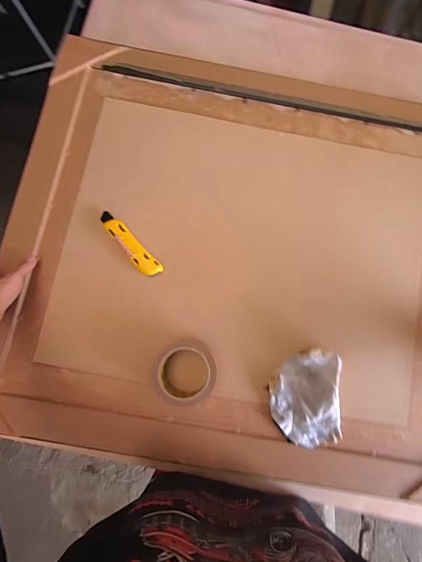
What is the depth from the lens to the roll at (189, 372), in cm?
49.1
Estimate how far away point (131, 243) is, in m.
0.52
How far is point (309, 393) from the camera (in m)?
0.49
